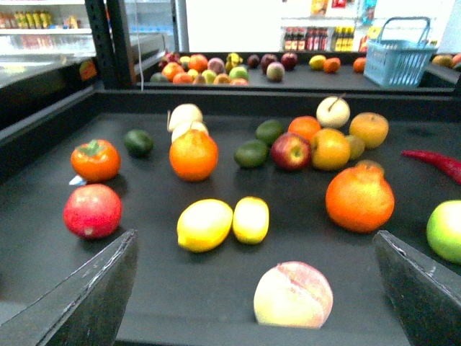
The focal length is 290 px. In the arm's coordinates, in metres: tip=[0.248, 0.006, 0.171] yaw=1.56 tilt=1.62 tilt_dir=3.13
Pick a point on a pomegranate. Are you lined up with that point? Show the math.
Pomegranate: at (92, 210)
Spot straight below the gripper: below the picture
Gap right in the picture ≈ -0.215 m
Gap up in the picture ≈ 0.266 m
Picture right, in the arm's axes = (cos(yaw), sin(yaw)) = (cos(1.56), sin(1.56)) = (0.011, 1.000)
Picture up, in the arm's axes = (-sin(yaw), cos(yaw)) = (-1.000, 0.011)
Move = gap right · picture right + gap up · picture up = -0.215 · (0.011, 1.000) + 0.266 · (-1.000, 0.011) = (-0.268, -0.212) m
Target = tip + move = (0.248, 0.006) + (-0.268, -0.212) = (-0.020, -0.206) m
Distance to move = √((-0.268)² + (-0.212)²) = 0.342 m
Lined up (within 0.02 m)? 0.342 ≥ 0.02, so no
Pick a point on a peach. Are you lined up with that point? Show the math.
Peach: at (294, 295)
Spot straight below the gripper: below the picture
Gap right in the picture ≈ 0.049 m
Gap up in the picture ≈ 0.119 m
Picture right, in the arm's axes = (cos(yaw), sin(yaw)) = (cos(1.56), sin(1.56)) = (0.011, 1.000)
Picture up, in the arm's axes = (-sin(yaw), cos(yaw)) = (-1.000, 0.011)
Move = gap right · picture right + gap up · picture up = 0.049 · (0.011, 1.000) + 0.119 · (-1.000, 0.011) = (-0.118, 0.050) m
Target = tip + move = (0.248, 0.006) + (-0.118, 0.050) = (0.130, 0.056) m
Distance to move = √((-0.118)² + 0.050²) = 0.128 m
Lined up (within 0.02 m)? 0.128 ≥ 0.02, so no
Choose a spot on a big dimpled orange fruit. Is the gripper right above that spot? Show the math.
Big dimpled orange fruit: at (359, 199)
Spot straight below the gripper: below the picture
Gap right in the picture ≈ 0.177 m
Gap up in the picture ≈ 0.285 m
Picture right, in the arm's axes = (cos(yaw), sin(yaw)) = (cos(1.56), sin(1.56)) = (0.011, 1.000)
Picture up, in the arm's axes = (-sin(yaw), cos(yaw)) = (-1.000, 0.011)
Move = gap right · picture right + gap up · picture up = 0.177 · (0.011, 1.000) + 0.285 · (-1.000, 0.011) = (-0.283, 0.180) m
Target = tip + move = (0.248, 0.006) + (-0.283, 0.180) = (-0.035, 0.186) m
Distance to move = √((-0.283)² + 0.180²) = 0.335 m
Lined up (within 0.02 m)? 0.335 ≥ 0.02, so no
